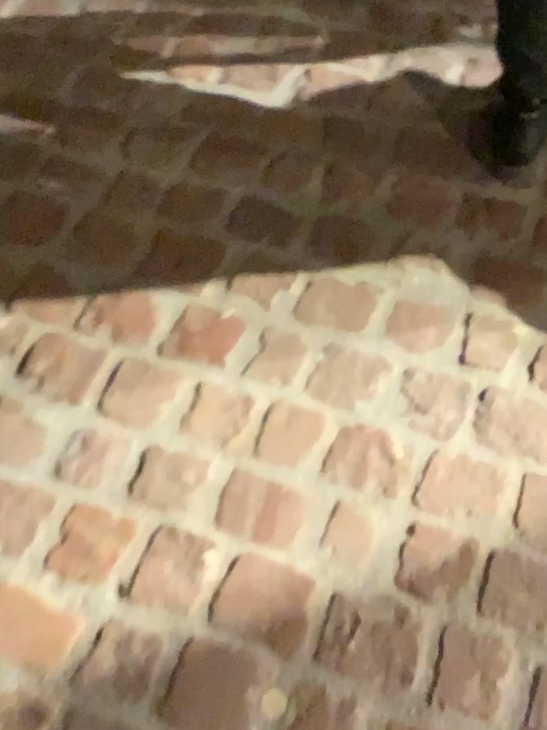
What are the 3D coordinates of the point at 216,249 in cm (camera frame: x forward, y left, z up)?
(175, 8, 16)

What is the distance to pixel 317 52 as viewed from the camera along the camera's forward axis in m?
2.02

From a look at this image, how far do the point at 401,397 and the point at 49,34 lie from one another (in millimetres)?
931

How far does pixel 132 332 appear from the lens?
65.5 inches

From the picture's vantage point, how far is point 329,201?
1.80m

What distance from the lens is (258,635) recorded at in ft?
4.58

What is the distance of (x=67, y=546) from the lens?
1470 millimetres

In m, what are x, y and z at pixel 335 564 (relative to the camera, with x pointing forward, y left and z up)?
(1.44, -0.07, -0.22)

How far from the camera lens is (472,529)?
1467mm

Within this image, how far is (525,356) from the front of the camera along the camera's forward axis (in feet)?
5.30

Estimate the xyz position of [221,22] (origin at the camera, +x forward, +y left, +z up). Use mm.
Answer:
(2081, 85, 568)

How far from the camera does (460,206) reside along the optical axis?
1780 millimetres

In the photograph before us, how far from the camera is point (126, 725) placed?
1341mm
